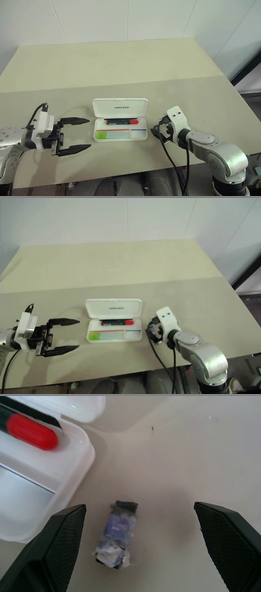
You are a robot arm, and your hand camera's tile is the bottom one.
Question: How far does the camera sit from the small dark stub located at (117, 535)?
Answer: I'd say 10.1 cm.

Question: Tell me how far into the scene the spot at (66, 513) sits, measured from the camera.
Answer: About 7.8 cm.

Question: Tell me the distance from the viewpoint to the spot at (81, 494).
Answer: It's 11.9 cm away.

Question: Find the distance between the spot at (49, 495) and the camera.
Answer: It's 11.9 cm away.

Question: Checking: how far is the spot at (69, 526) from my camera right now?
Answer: Somewhere near 7.4 cm.

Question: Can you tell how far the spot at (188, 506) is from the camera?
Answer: Approximately 11.1 cm.

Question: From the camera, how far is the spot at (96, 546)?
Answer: I'd estimate 10.8 cm.

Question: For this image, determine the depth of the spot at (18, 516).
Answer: I'd estimate 11.5 cm.

